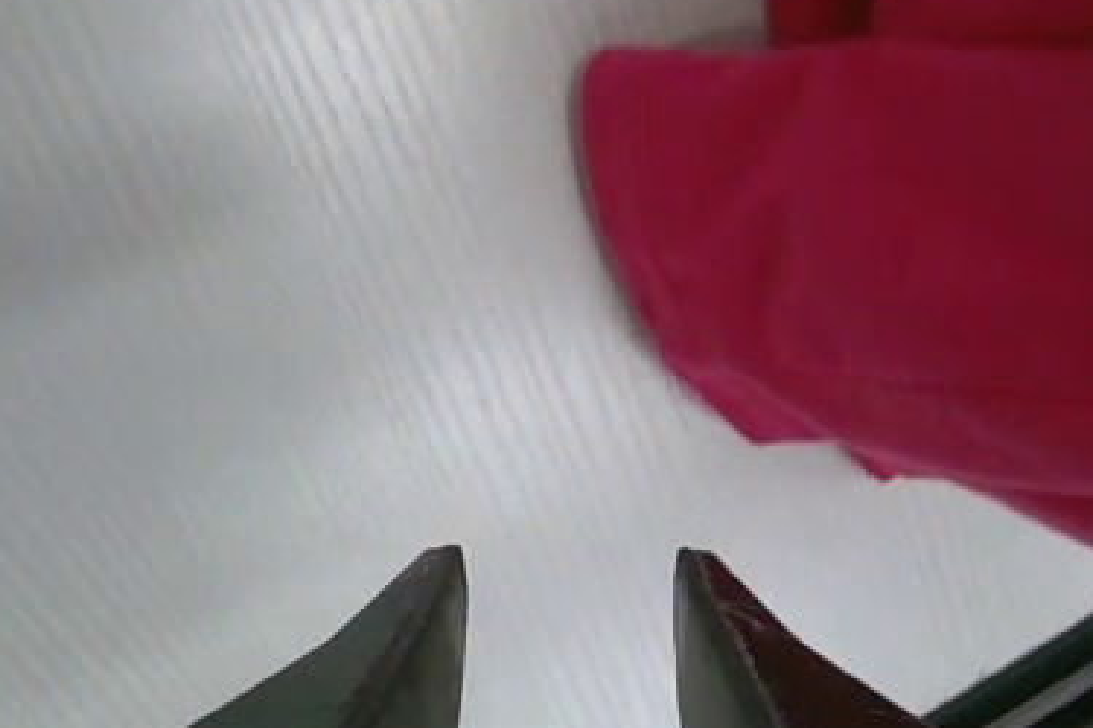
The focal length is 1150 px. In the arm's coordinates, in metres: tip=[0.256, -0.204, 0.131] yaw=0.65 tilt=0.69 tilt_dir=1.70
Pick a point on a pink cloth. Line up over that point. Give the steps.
Pink cloth: pixel (1091, 211)
Spot straight below the gripper: (376, 373)
Gap right in the image ≈ 0.088 m
Gap up in the image ≈ 0.041 m
Image right, in the arm's axes = (cos(yaw), sin(yaw)) = (cos(0.65), sin(0.65)) = (0.796, 0.605)
Image up, in the arm's axes = (-sin(yaw), cos(yaw)) = (-0.605, 0.796)
Move = gap right × image right + gap up × image up = 0.088 × (0.796, 0.605) + 0.041 × (-0.605, 0.796) = (0.045, 0.086) m
Target = tip + move = (0.256, -0.204) + (0.045, 0.086) = (0.301, -0.118) m
Length of the move = √(0.045² + 0.086²) = 0.097 m
Already lined up (within 0.02 m)? 0.097 ≥ 0.02, so no
